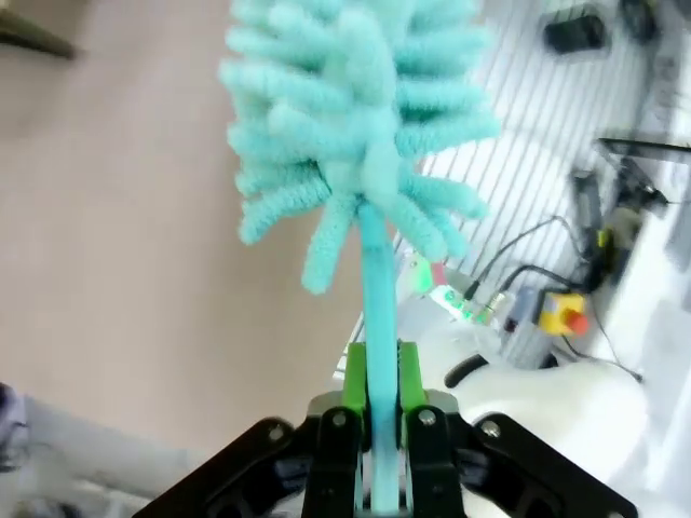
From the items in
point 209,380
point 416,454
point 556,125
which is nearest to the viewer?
point 416,454

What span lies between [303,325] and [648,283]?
0.704 m

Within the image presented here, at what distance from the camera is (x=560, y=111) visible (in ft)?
1.945

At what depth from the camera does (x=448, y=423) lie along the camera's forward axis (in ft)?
0.343

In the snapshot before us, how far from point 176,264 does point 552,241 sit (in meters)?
0.625

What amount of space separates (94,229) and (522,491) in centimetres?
40.1

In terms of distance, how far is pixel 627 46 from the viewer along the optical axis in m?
0.595

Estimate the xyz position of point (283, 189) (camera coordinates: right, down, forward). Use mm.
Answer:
(-21, -25, 128)

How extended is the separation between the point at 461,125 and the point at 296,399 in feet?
1.339

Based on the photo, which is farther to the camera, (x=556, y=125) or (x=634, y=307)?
(x=634, y=307)

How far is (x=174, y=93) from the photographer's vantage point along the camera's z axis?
0.319 m

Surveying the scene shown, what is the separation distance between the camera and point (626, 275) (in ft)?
2.050

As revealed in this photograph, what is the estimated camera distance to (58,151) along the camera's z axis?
30.0 cm

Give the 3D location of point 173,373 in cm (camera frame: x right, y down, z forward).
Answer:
(-19.7, 12.3, 40.2)

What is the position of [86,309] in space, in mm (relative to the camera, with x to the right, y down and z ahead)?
(-279, 47, 354)

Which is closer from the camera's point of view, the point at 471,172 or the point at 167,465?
the point at 471,172

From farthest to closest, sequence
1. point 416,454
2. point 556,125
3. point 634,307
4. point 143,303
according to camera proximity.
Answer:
point 634,307
point 556,125
point 143,303
point 416,454

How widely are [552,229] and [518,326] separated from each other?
0.191 metres

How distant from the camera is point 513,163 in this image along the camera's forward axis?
0.594 meters

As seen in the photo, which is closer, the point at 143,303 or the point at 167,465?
the point at 143,303

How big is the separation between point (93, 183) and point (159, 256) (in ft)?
0.330

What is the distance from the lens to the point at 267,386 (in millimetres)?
438

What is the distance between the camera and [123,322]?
1.213ft
